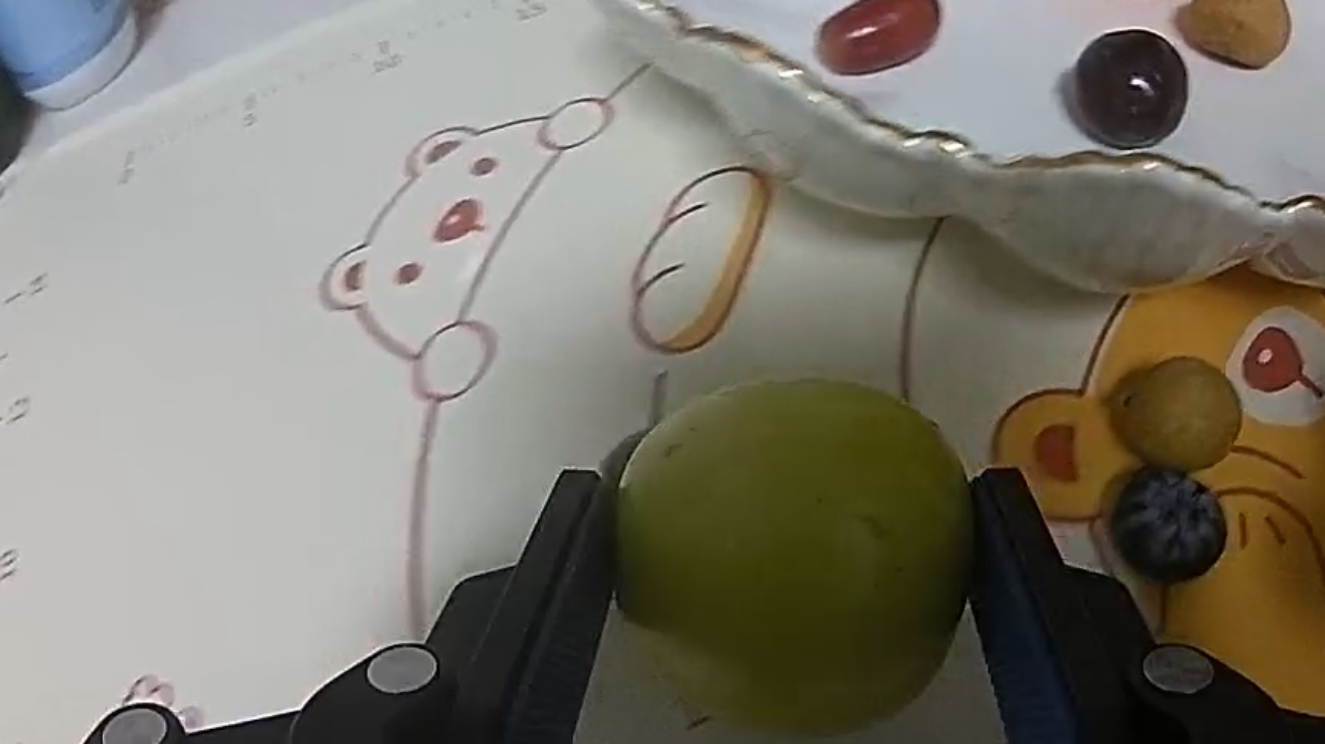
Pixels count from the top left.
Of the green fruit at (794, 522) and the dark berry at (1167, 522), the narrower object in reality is the dark berry.
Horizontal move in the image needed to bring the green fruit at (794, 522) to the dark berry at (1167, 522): right.
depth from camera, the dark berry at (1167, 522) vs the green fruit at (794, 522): farther
